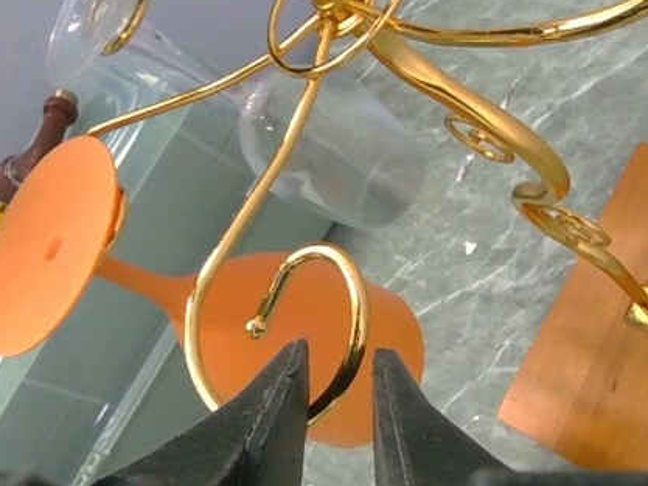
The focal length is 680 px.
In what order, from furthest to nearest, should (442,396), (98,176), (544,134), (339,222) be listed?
1. (339,222)
2. (544,134)
3. (442,396)
4. (98,176)

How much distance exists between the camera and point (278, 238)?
1.929 ft

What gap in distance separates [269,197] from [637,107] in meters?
0.293

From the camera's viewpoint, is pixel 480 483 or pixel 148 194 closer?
pixel 480 483

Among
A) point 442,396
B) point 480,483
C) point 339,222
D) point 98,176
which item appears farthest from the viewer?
point 339,222

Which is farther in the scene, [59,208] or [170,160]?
[170,160]

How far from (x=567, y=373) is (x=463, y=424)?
9.1cm

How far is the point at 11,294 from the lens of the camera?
0.731 ft

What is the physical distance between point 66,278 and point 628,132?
16.42 inches

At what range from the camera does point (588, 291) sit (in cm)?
43.2

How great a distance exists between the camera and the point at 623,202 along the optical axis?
1.451ft

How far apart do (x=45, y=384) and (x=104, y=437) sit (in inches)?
2.68

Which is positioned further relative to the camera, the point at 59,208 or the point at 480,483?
the point at 59,208

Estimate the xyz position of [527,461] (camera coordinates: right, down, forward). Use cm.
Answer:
(13.5, 14.5, 43.1)

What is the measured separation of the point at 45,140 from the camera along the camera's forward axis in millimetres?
556

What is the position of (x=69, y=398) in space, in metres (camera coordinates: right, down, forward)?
(-0.200, 0.123, 0.538)

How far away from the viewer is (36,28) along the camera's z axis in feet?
2.076

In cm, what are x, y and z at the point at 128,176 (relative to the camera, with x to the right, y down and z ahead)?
(-14.5, -4.9, 51.4)

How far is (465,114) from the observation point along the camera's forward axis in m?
0.232

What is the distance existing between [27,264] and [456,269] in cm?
36.9

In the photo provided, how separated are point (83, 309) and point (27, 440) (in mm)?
114

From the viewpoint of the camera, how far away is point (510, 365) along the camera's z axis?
18.42 inches

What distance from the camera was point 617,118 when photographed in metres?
0.491
